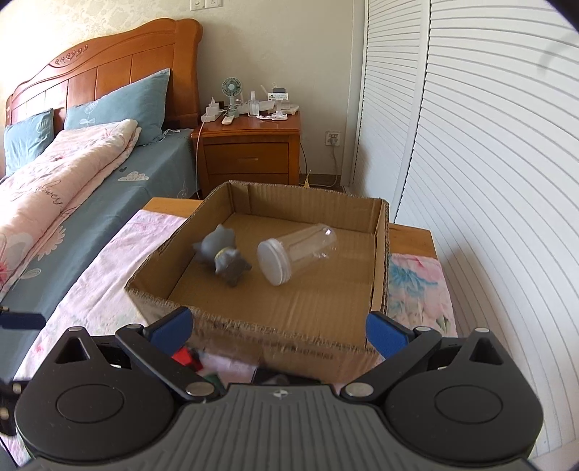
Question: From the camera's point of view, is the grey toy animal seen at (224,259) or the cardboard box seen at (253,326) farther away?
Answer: grey toy animal

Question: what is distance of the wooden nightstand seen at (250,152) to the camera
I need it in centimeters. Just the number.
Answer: 111.4

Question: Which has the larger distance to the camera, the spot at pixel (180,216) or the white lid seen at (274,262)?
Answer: spot at pixel (180,216)

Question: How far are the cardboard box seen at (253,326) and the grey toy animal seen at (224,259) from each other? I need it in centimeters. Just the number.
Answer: 10.9

